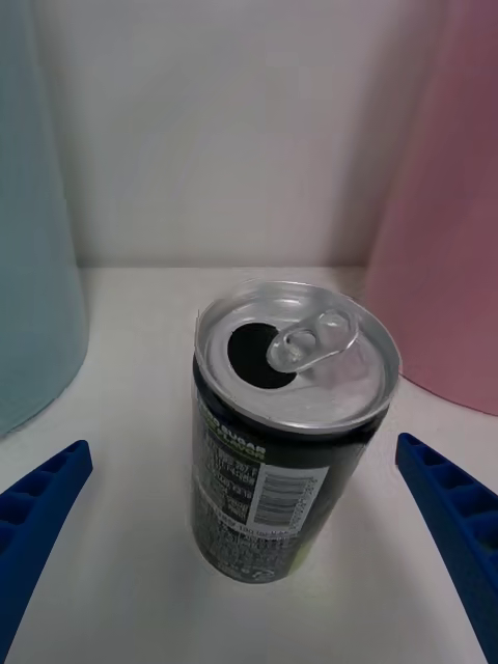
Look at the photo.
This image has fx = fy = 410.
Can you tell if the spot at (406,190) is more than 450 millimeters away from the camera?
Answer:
No.
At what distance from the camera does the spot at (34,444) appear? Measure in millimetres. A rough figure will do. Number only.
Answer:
185
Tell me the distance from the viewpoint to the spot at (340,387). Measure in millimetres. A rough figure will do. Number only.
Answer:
95
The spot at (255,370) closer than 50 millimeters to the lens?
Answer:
No.
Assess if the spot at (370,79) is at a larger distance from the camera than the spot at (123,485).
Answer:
Yes.
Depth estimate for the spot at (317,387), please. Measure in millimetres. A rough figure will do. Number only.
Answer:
95
